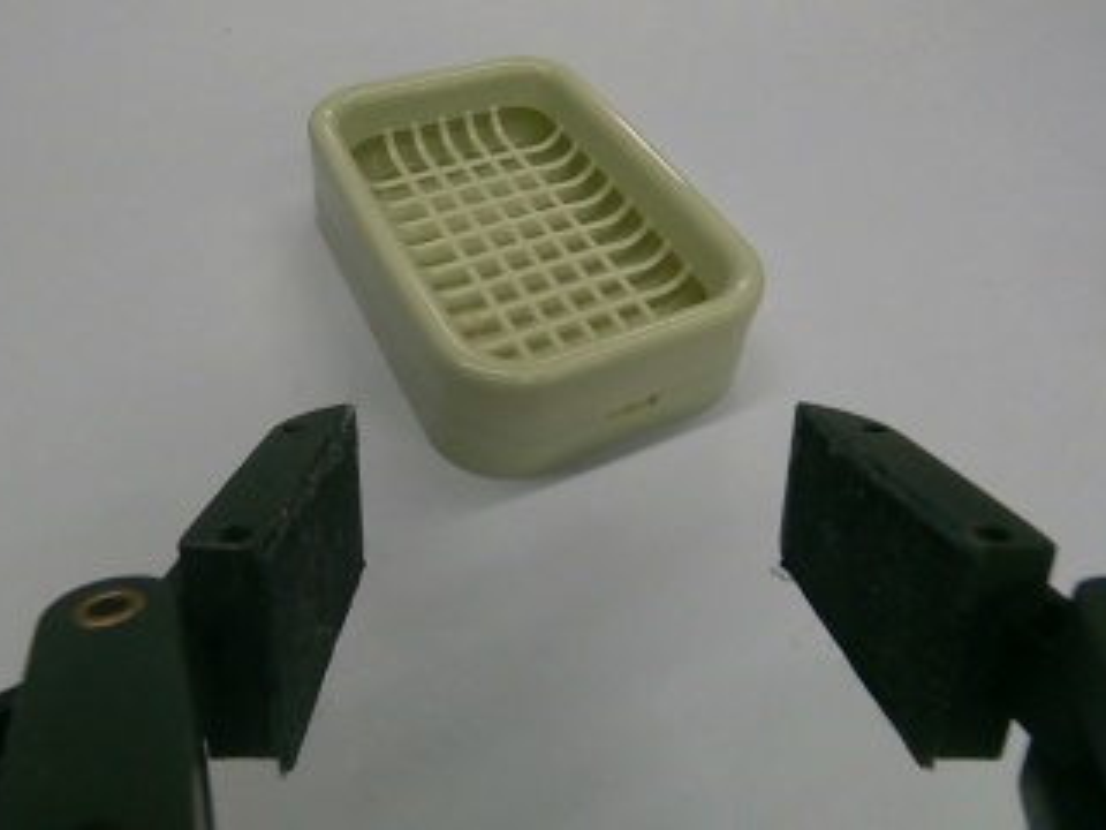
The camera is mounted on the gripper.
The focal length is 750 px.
[request] Is the soap dish's width bigger than 4.4 centimetres?
[a] No
[b] Yes
[reply] b
[request] Say the depth of the soap dish.
[a] 20 centimetres
[b] 29 centimetres
[reply] a
